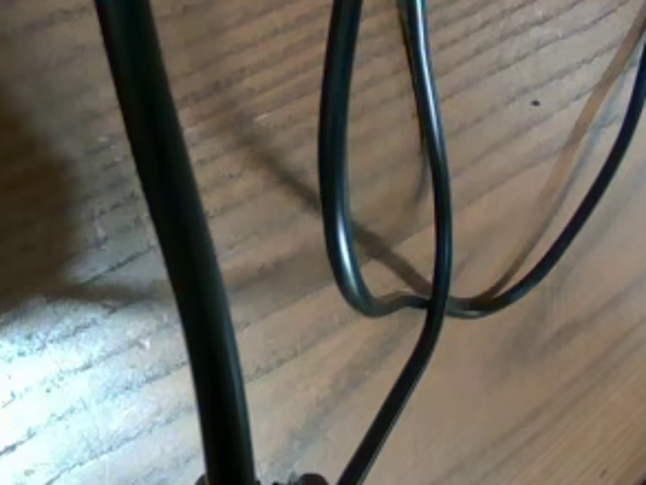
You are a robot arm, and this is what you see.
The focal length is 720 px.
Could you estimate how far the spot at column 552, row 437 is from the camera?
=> About 9.5 in
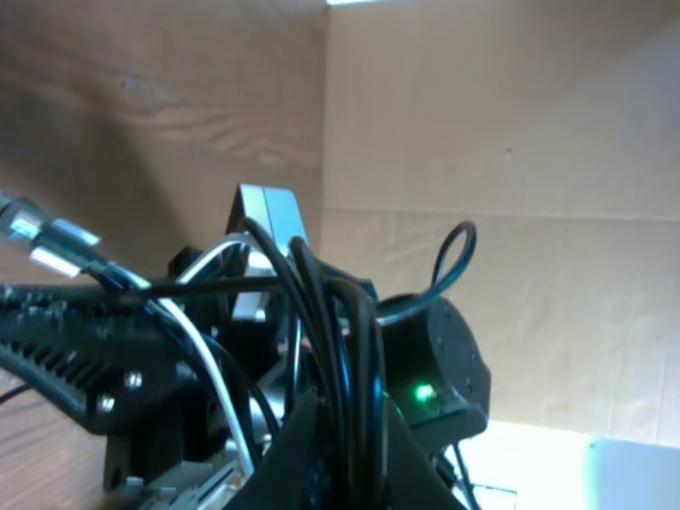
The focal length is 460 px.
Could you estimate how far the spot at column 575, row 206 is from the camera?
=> About 32.5 in
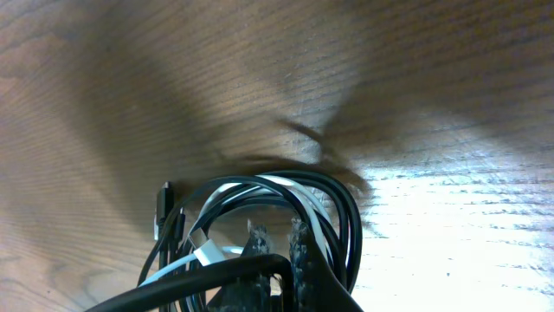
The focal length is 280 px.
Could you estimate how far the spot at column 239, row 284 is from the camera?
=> About 2.4 in
